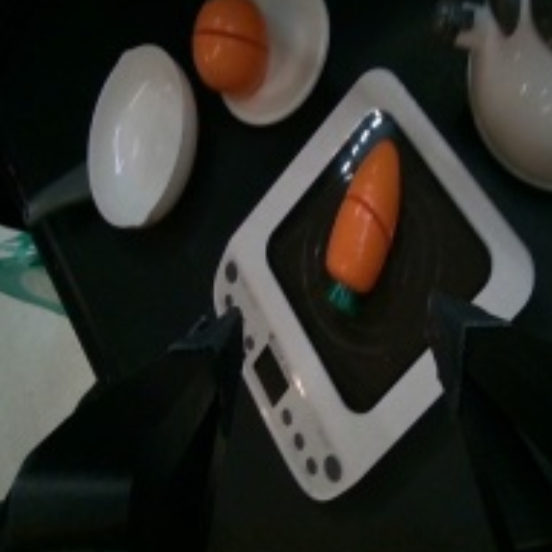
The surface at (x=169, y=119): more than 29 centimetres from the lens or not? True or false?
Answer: true
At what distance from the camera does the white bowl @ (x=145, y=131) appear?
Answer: The white bowl @ (x=145, y=131) sits about 41.5 centimetres away.
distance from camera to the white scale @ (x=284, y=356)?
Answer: Looks like 31.1 centimetres.
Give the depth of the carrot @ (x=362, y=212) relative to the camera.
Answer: Close to 27.3 centimetres.
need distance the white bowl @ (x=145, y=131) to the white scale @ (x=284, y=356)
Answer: I get 21.2 centimetres.
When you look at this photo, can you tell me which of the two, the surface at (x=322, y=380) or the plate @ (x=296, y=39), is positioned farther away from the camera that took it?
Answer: The plate @ (x=296, y=39) is deeper.
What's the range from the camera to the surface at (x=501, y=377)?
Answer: Roughly 9.6 centimetres.
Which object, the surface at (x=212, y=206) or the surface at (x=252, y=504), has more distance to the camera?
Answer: the surface at (x=212, y=206)
